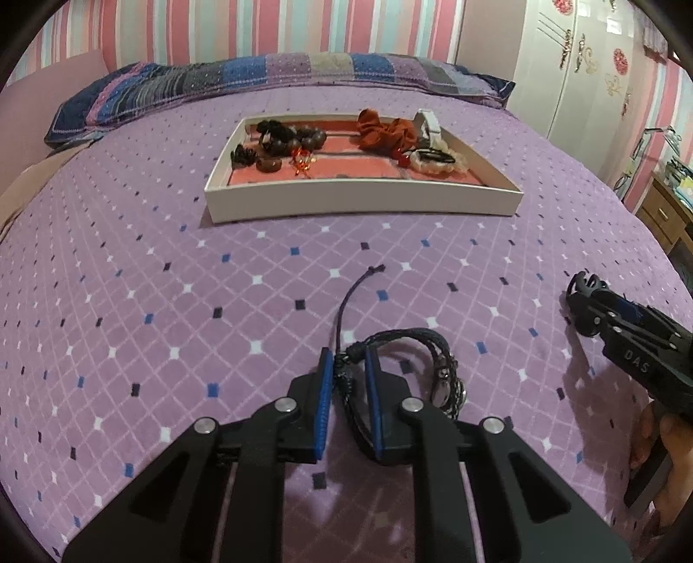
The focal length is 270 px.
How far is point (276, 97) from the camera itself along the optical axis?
0.611m

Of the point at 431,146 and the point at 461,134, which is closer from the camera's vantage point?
the point at 431,146

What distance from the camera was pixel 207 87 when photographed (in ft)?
2.210

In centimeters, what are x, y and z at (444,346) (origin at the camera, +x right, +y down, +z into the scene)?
(5.0, 3.2, 12.9)

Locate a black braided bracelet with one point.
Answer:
(415, 346)

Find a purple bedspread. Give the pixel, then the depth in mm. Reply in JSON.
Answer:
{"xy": [173, 277], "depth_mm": 171}

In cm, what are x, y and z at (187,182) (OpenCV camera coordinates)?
(-19.5, -12.4, 26.6)

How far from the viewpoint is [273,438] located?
0.060 m

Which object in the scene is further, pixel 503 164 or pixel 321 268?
pixel 503 164

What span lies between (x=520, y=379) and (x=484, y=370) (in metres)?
0.030

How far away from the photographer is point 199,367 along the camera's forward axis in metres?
0.129

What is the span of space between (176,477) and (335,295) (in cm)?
13.9

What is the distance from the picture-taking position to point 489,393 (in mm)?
129

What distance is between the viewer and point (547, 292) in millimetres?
189

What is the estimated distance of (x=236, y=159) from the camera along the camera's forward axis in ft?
0.883

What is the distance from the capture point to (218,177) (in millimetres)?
226

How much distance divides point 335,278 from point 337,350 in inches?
2.21

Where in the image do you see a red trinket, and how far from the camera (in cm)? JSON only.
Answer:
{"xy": [302, 160], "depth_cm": 28.9}

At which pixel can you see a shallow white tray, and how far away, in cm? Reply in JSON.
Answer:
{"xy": [359, 203], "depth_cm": 22.7}

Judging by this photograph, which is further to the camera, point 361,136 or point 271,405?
point 361,136

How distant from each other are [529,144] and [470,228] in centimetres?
60.4
